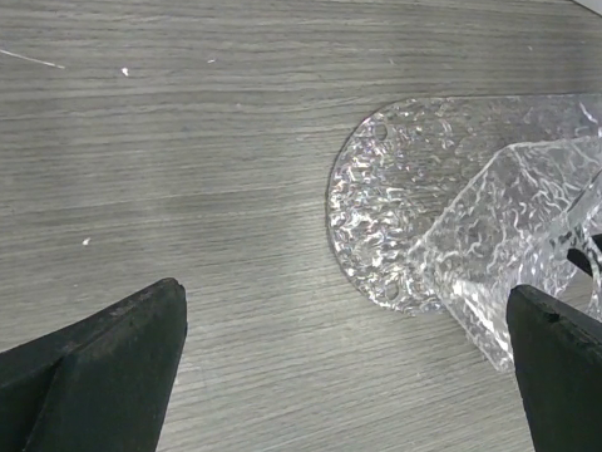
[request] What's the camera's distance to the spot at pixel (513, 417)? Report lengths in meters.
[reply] It's 0.329 meters away.
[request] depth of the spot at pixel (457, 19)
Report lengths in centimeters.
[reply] Estimated at 29.0 centimeters.
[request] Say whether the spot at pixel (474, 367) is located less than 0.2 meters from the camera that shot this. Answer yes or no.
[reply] No.
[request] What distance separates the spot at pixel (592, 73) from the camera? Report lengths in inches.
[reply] It's 12.9 inches away.
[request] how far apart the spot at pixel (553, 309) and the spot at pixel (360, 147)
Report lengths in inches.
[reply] About 6.9 inches apart.
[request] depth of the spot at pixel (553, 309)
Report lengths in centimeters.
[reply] I'd say 11.1 centimeters.
